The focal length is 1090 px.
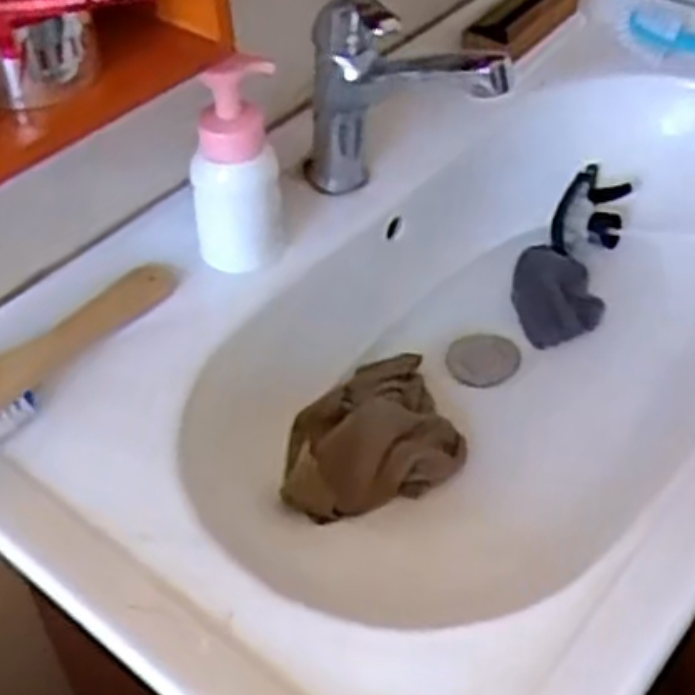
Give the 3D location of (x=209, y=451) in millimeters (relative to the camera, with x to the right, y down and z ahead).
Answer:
(-94, 70, 752)

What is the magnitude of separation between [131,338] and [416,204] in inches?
10.42

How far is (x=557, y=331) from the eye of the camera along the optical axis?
2.874 feet

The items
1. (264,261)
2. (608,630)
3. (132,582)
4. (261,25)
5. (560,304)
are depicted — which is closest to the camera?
(608,630)

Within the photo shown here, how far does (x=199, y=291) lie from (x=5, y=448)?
180 millimetres

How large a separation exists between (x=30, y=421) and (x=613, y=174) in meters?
0.56

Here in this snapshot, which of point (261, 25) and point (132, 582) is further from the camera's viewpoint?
point (261, 25)

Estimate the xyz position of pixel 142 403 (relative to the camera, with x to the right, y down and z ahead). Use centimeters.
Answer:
(-13.4, 3.6, 72.2)

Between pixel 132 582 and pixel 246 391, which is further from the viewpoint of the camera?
pixel 246 391

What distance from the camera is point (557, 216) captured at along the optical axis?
0.96 meters

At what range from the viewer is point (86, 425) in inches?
27.73

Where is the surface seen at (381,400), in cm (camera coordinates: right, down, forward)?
(2.5, 3.7, 80.2)

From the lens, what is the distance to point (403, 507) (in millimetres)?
770

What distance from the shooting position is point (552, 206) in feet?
3.13

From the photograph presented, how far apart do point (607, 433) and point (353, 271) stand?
0.759 ft

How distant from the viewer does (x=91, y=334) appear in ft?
2.51

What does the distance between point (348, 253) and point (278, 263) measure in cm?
6.3

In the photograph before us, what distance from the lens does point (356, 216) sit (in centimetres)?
85.9

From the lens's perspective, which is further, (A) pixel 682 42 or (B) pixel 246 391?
(A) pixel 682 42

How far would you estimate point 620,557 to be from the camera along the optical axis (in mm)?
586

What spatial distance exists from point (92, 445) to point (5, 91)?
0.23 meters

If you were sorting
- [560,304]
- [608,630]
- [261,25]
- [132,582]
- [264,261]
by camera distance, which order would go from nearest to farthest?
[608,630] → [132,582] → [264,261] → [560,304] → [261,25]

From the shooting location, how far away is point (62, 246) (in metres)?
0.81
